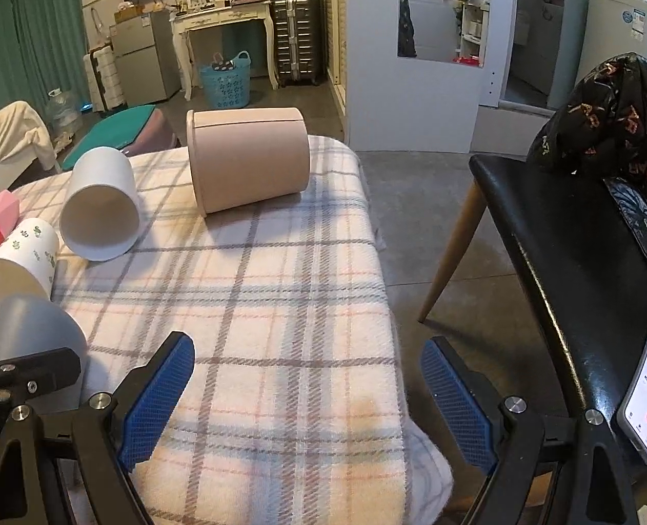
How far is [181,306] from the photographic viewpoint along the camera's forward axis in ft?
0.627

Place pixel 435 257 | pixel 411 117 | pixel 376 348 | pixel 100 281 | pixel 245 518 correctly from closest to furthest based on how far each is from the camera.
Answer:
pixel 245 518, pixel 376 348, pixel 100 281, pixel 435 257, pixel 411 117

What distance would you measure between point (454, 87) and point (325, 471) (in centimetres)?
142.2

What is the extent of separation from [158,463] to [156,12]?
9.345 ft

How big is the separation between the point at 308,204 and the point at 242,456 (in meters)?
0.195

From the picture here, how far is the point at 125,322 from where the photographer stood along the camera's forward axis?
0.181 m

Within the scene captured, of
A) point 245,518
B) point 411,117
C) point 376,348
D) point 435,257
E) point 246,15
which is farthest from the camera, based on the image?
point 246,15

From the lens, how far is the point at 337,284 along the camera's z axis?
0.201 meters

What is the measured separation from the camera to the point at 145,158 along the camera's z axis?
34.2 cm

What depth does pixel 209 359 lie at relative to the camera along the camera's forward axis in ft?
0.544

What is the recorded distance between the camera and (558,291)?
0.875 ft

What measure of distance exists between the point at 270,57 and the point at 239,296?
7.592 feet

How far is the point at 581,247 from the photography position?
0.312 m

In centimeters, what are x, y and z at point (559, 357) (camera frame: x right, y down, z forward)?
(22.3, 9.2, 22.7)

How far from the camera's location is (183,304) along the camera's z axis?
192 mm

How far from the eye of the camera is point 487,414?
68mm

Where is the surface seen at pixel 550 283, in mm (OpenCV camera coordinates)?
(244, 25, 275)

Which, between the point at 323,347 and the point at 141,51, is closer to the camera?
the point at 323,347

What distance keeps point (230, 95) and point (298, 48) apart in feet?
2.154

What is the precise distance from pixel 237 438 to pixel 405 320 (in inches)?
27.89

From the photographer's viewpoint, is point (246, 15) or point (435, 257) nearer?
point (435, 257)

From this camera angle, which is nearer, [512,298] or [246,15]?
[512,298]

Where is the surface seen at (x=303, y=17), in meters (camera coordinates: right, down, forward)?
(-0.116, -1.693, 1.709)
